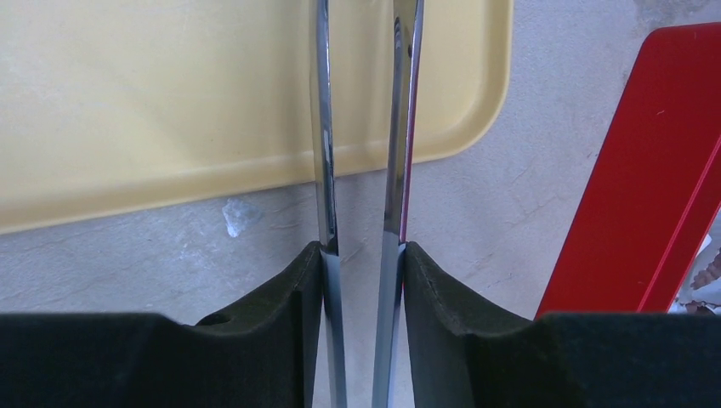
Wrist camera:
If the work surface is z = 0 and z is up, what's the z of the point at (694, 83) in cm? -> 3.4 cm
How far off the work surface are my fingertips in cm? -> 3.4 cm
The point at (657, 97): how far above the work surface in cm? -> 2.0 cm
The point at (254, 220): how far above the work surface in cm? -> 0.0 cm
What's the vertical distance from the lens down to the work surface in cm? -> 16.2 cm
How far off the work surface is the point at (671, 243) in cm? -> 5.5 cm
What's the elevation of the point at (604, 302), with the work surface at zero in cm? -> 3.8 cm
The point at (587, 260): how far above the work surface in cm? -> 1.8 cm
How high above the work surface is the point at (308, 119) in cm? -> 0.0 cm
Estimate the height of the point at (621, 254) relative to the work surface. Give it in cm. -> 3.6 cm
